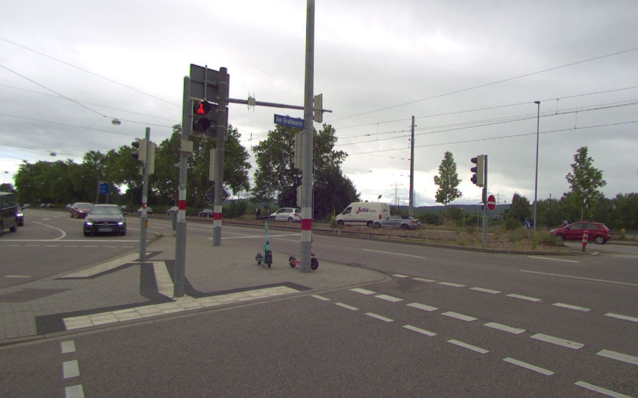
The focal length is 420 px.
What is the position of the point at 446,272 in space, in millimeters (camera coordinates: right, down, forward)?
(3014, 1665, 10046)

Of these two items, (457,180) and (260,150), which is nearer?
(457,180)

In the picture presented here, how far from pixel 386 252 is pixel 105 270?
8318 millimetres

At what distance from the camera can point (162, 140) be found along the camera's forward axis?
75.5 m

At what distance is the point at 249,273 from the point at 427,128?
18.5 meters

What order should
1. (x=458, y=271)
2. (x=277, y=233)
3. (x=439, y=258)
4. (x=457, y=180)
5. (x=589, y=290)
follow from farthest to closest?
1. (x=457, y=180)
2. (x=277, y=233)
3. (x=439, y=258)
4. (x=458, y=271)
5. (x=589, y=290)

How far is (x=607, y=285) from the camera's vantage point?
846 centimetres

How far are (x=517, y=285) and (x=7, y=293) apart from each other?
9378 millimetres

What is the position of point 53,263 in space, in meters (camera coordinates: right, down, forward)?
(-7.00, 1.64, 11.06)

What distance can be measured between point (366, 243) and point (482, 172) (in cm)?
520

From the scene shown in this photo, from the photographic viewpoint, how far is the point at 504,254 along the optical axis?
46.1 feet

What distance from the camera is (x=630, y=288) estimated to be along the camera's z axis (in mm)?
8235

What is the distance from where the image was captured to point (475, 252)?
1446cm

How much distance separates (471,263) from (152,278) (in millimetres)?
8192

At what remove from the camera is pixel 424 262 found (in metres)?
11.7

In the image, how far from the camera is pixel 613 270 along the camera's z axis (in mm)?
10699

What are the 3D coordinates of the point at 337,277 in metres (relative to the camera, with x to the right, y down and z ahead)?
(0.38, 1.57, 8.79)

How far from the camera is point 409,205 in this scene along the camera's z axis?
4789 cm

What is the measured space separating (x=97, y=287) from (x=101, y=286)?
0.21 m

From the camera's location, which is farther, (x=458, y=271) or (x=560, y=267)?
(x=560, y=267)

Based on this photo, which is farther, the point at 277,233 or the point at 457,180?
the point at 457,180

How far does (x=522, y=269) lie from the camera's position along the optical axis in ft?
34.8

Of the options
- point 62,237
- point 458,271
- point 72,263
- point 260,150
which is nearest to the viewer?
point 458,271
